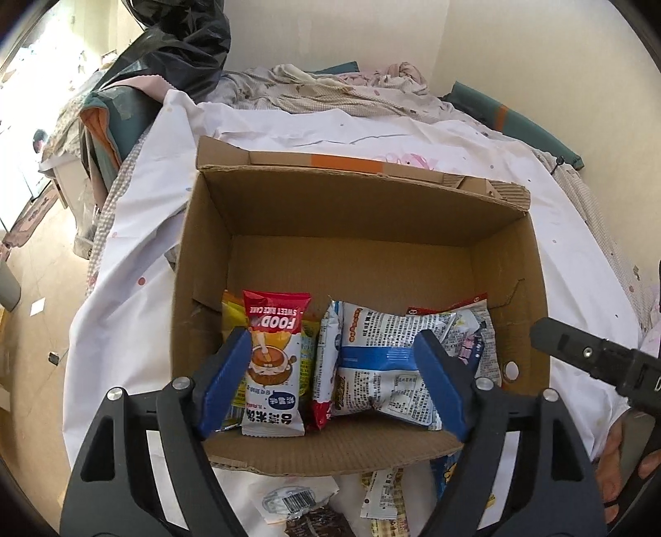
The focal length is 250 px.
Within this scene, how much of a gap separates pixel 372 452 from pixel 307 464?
0.04 metres

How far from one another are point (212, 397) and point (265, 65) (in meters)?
1.65

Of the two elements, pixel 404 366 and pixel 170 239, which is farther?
pixel 170 239

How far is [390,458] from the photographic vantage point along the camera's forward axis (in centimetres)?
12.0

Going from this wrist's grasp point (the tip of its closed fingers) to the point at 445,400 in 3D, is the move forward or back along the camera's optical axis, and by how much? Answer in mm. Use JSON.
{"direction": "back", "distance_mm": 58}

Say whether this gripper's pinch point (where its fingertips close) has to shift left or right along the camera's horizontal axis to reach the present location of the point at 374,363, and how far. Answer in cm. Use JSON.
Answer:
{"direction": "right", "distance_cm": 3.1}

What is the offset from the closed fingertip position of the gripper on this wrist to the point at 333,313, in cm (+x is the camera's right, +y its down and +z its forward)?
(0.1, 0.1, 5.8)

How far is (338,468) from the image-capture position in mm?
111

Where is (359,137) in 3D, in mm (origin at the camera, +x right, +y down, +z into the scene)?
(69, -323, 588)

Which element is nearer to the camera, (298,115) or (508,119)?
(298,115)

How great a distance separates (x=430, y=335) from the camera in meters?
0.10

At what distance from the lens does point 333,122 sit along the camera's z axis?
0.65 m

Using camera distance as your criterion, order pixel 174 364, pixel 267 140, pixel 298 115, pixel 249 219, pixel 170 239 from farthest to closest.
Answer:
pixel 298 115 → pixel 267 140 → pixel 170 239 → pixel 249 219 → pixel 174 364

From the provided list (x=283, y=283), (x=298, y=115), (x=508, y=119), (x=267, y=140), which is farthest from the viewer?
(x=508, y=119)

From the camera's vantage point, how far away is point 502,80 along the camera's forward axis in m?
0.89

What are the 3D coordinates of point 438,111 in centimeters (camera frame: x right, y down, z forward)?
(43.8, -62.8, 83.9)

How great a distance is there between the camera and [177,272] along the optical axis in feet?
0.40

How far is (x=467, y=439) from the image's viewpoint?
53 mm

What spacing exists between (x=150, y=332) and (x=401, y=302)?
0.26 metres

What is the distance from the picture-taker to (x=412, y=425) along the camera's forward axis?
0.546ft

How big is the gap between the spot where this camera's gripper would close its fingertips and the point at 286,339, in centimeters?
3.7

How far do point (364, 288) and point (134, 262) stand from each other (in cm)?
27.9

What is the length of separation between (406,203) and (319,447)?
189 millimetres

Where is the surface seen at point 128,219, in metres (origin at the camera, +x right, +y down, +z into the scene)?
(-0.292, -0.065, 0.275)

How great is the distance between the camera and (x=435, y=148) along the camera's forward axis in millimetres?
588

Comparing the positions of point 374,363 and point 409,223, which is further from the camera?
point 409,223

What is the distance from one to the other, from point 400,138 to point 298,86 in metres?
0.53
